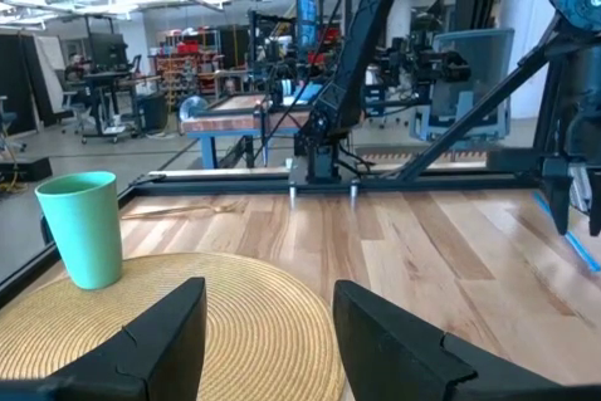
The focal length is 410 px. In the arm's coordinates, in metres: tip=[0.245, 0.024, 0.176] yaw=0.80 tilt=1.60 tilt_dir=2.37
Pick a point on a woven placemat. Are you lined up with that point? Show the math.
Woven placemat: pixel (272, 379)
Spot straight below the gripper: below the image
Error right in the image ≈ 0.004 m
Error up in the image ≈ 0.172 m
Image right, in the arm's axes = (cos(yaw), sin(yaw)) = (cos(0.80), sin(0.80)) = (0.697, 0.717)
Image up, in the arm's axes = (-sin(yaw), cos(yaw)) = (-0.717, 0.697)
Move = error right * image right + error up * image up = 0.004 * (0.697, 0.717) + 0.172 * (-0.717, 0.697) = (-0.121, 0.123) m
New position = tip + move = (0.245, 0.024) + (-0.121, 0.123) = (0.124, 0.147) m
Length of the move = sqrt((-0.121)^2 + 0.123^2) = 0.173 m
Lined up (within 0.02 m)? 0.173 >= 0.02, so no
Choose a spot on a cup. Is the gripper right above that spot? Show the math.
Cup: pixel (77, 196)
Spot straight below the gripper: below the image
Error right in the image ≈ -0.180 m
Error up in the image ≈ 0.307 m
Image right, in the arm's axes = (cos(yaw), sin(yaw)) = (cos(0.80), sin(0.80)) = (0.697, 0.717)
Image up, in the arm's axes = (-sin(yaw), cos(yaw)) = (-0.717, 0.697)
Move = error right * image right + error up * image up = -0.180 * (0.697, 0.717) + 0.307 * (-0.717, 0.697) = (-0.346, 0.085) m
New position = tip + move = (0.245, 0.024) + (-0.346, 0.085) = (-0.101, 0.109) m
Length of the move = sqrt((-0.346)^2 + 0.085^2) = 0.356 m
Lined up (within 0.02 m)? 0.356 >= 0.02, so no
